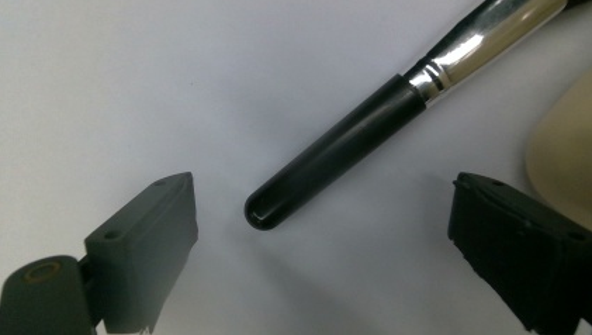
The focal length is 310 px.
1. How far is the cup at [564, 148] to the brush at [335, 148]? Tell me briefly.
Best guess: 70 millimeters.
2. Report the depth value at the cup at [564, 148]. Tell me briefly.
Maybe 92 millimeters.
3. In this image, which is closer: the spot at [236, 217] or the brush at [335, 148]? Tell me briefly.
That would be the brush at [335, 148].
4. How far is it from the spot at [296, 231] over to the spot at [363, 197]? Tell me briefly.
approx 32 millimeters
